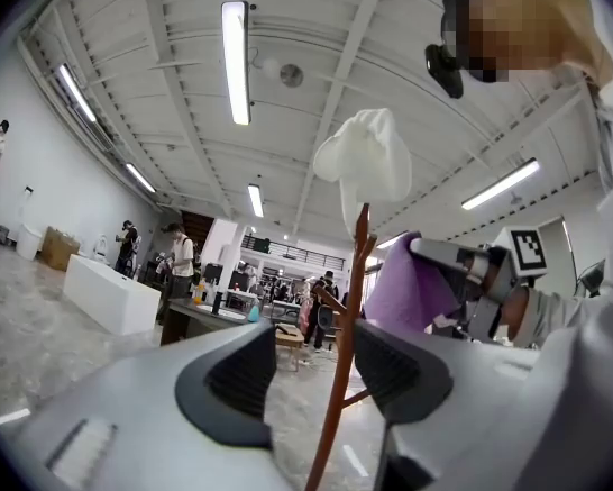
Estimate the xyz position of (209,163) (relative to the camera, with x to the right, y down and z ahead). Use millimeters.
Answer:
(-1765, -1461, 2656)

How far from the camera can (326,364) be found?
2.40 meters

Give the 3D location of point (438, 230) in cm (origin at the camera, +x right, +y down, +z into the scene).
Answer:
(289.8, -30.8, 311.9)

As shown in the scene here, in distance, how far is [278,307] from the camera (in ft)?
12.92

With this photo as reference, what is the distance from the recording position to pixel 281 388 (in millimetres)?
1514

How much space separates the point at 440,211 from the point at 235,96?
11.453 ft

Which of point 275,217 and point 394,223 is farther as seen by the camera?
point 275,217

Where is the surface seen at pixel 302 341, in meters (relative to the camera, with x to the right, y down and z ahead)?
(-0.063, 1.291, 2.124)

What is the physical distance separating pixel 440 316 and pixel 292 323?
13.260 ft

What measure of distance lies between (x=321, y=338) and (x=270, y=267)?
7.163 ft

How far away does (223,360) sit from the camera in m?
0.05

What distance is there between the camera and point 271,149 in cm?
219.0

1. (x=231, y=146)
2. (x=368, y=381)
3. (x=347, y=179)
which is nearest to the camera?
(x=368, y=381)

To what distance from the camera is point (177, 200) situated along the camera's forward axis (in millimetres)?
4022

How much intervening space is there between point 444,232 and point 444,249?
413.1 centimetres

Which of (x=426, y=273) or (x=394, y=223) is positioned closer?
(x=426, y=273)

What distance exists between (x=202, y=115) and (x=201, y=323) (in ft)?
8.15

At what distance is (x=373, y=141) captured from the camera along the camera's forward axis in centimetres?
36.3

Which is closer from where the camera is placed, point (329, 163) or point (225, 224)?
point (329, 163)

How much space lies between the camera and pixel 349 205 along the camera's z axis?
34.9 centimetres

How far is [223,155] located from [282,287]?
10.361 ft

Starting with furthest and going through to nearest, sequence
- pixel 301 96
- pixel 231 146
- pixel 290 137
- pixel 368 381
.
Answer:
1. pixel 231 146
2. pixel 290 137
3. pixel 301 96
4. pixel 368 381

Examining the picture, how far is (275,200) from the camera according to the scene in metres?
3.47
